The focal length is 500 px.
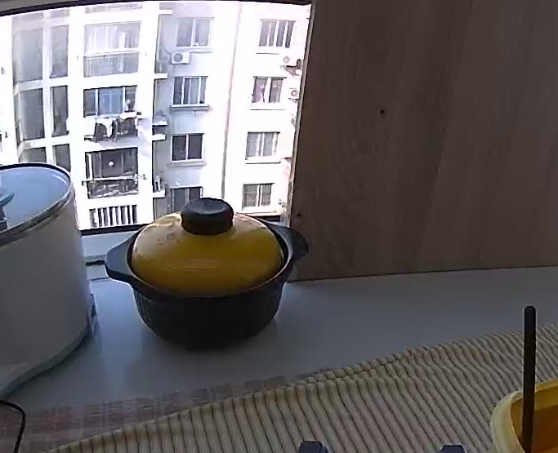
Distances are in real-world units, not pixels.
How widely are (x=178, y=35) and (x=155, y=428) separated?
0.415 m

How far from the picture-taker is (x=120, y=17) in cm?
51.8

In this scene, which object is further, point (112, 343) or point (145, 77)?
point (145, 77)

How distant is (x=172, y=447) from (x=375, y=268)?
346mm

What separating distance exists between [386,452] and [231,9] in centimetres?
48.9

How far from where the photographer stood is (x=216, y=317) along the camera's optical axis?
1.468ft

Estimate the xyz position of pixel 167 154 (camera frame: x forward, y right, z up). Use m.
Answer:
(0.610, -0.138, 0.091)

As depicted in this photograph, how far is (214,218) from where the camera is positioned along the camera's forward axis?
0.463 m

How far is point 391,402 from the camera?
0.422 metres

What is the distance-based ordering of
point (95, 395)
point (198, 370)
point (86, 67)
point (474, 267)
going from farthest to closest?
point (474, 267)
point (86, 67)
point (198, 370)
point (95, 395)

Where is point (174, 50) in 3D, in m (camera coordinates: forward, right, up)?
(0.553, -0.125, 0.206)

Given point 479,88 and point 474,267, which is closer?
point 479,88

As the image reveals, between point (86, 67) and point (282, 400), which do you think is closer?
point (282, 400)

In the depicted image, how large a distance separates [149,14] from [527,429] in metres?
0.541

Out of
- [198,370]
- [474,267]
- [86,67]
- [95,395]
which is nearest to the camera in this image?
[95,395]

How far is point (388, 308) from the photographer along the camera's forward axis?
56.4 centimetres

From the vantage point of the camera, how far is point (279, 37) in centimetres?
57.4

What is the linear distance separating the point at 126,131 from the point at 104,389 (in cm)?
30.5

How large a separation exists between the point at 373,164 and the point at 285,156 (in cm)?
13.4

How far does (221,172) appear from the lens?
63.9 cm

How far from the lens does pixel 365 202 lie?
57.3 cm

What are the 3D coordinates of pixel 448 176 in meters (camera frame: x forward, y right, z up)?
(0.588, 0.202, 0.065)

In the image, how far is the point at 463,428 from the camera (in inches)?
15.59
